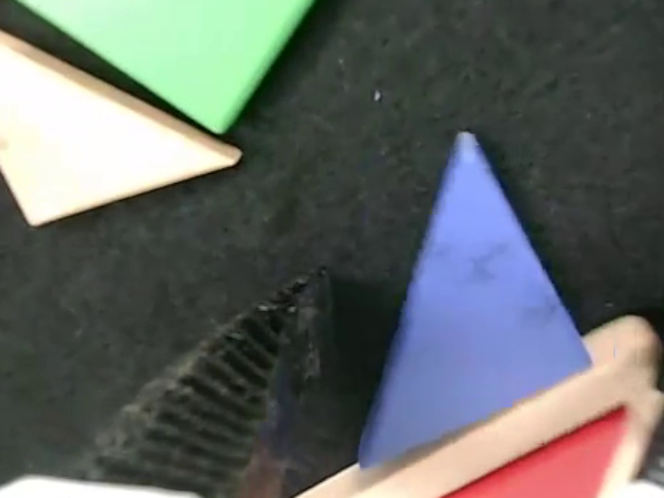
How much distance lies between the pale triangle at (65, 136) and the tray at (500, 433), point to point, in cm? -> 9.1
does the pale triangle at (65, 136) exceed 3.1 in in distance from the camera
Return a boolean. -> True
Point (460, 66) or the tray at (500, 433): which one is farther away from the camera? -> tray at (500, 433)
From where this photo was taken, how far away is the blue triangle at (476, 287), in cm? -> 11.4
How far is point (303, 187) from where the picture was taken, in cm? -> 10.9
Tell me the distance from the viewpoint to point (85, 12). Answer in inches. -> 3.6
